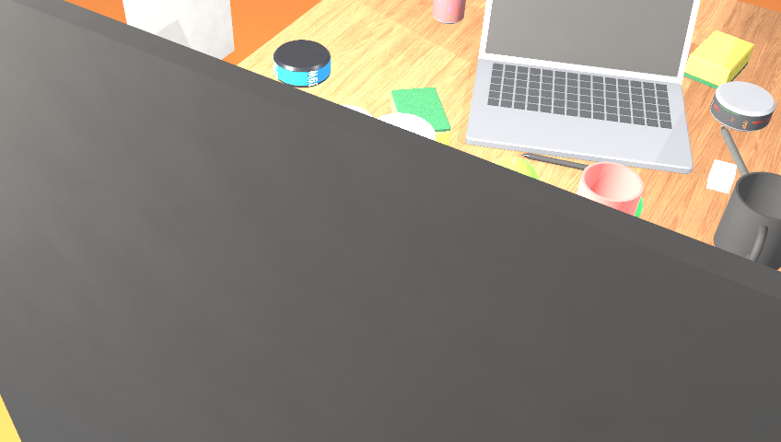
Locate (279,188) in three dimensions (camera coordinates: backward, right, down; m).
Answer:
(-0.579, -0.074, -0.022)

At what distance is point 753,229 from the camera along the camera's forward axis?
1005 millimetres

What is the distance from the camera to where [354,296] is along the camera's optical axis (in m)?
0.609

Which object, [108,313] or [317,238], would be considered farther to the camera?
[108,313]

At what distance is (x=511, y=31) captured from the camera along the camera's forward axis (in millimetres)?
1320

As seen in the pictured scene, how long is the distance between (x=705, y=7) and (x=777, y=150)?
0.399 m

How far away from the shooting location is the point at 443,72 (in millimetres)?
1328

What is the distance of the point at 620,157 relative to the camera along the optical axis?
1.174 metres

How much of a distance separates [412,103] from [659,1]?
1.335ft

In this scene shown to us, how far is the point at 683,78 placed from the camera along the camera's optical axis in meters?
1.345

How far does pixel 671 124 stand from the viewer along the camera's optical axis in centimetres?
123.5

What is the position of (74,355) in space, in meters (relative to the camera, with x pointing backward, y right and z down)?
(-0.931, -0.341, 0.145)

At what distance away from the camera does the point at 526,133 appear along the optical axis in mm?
1204

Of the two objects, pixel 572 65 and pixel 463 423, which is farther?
pixel 572 65

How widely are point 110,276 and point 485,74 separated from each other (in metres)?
0.715

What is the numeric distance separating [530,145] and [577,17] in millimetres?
248

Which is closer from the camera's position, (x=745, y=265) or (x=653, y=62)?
(x=745, y=265)
